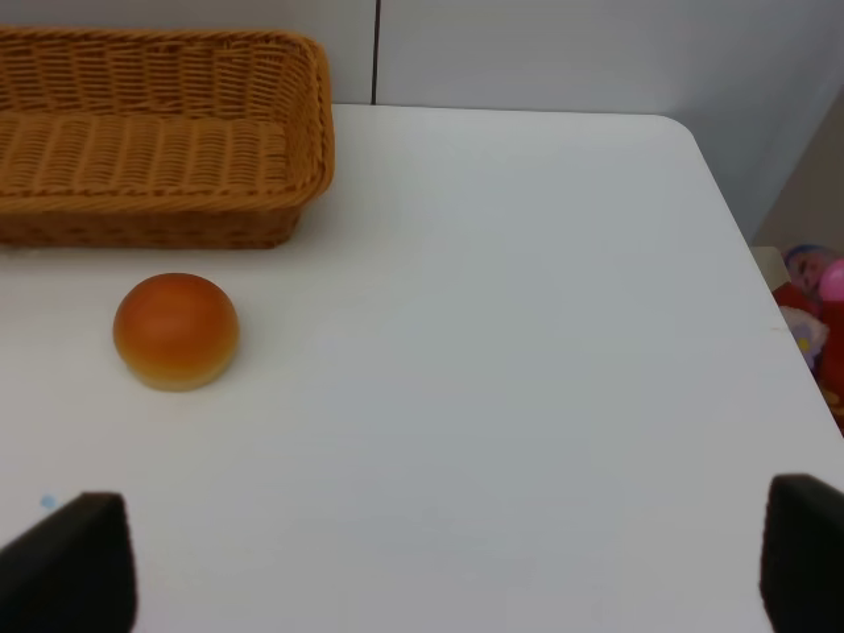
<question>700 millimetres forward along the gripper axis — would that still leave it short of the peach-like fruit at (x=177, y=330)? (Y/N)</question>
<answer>N.</answer>
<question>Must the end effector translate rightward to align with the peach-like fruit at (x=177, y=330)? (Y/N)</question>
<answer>N.</answer>
